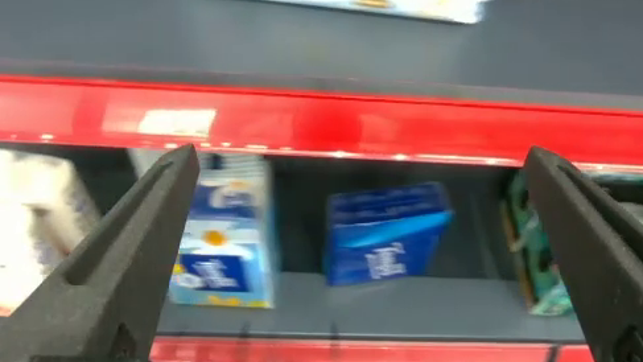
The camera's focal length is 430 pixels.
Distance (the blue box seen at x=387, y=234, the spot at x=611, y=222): 444 mm
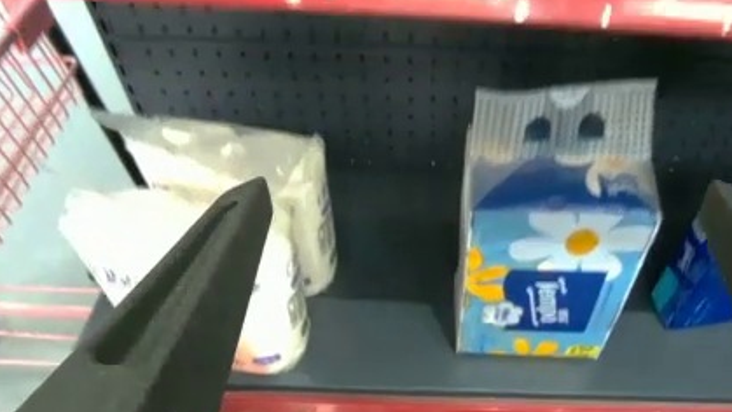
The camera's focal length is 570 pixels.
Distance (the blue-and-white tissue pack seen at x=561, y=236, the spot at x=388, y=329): 219 mm
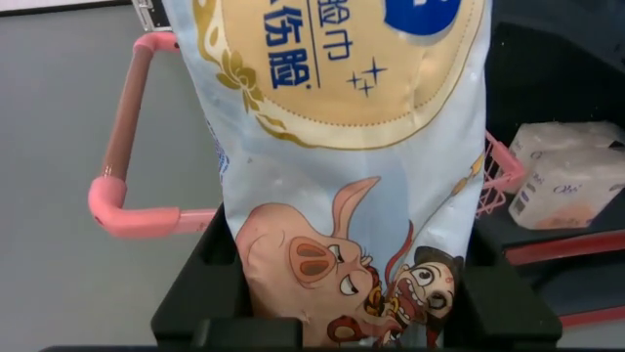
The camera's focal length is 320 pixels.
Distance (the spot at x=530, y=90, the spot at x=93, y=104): 2052 mm
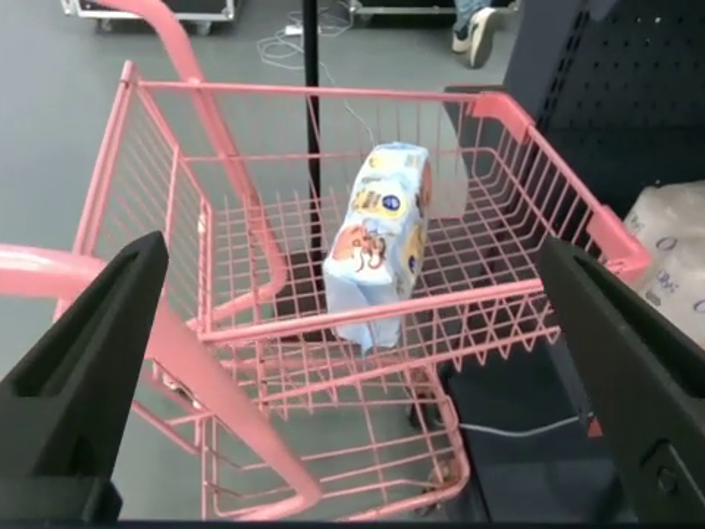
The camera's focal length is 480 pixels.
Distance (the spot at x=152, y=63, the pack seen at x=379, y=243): 2034 mm
